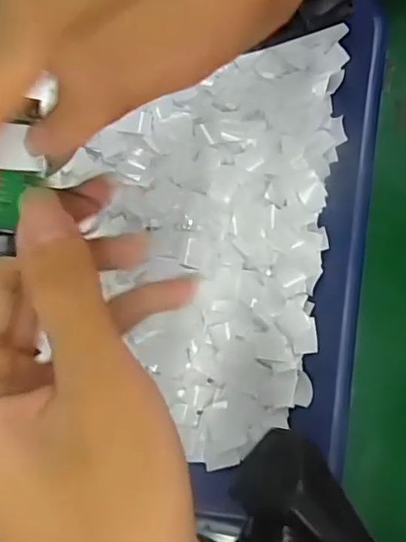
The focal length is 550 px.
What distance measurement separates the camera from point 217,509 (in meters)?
0.347

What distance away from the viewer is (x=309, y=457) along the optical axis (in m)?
0.224

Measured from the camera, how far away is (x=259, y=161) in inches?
13.77

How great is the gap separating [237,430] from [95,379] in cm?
21.3

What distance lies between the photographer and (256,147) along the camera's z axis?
0.350m

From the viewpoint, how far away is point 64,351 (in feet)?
0.543

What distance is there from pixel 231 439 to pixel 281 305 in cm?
8.5

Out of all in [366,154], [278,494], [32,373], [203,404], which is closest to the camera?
[32,373]

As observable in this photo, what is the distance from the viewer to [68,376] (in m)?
0.165

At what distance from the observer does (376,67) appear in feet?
1.084

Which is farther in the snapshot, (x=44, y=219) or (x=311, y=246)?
(x=311, y=246)

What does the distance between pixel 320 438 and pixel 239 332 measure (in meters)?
0.072

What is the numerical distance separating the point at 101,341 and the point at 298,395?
21.4cm

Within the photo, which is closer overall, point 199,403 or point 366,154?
point 366,154

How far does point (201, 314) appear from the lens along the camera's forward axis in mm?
356

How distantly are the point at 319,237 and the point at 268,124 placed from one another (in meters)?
0.080

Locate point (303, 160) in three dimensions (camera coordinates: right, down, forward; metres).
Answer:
(0.065, -0.072, 0.348)

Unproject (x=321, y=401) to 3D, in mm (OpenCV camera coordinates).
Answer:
(69, 72, 341)

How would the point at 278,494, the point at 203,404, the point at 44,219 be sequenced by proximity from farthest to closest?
1. the point at 203,404
2. the point at 278,494
3. the point at 44,219

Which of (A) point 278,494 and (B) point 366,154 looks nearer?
(A) point 278,494

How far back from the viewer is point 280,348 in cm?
35.2

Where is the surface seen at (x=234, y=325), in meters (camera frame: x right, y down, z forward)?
(0.020, 0.030, 0.354)

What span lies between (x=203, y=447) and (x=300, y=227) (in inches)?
5.66
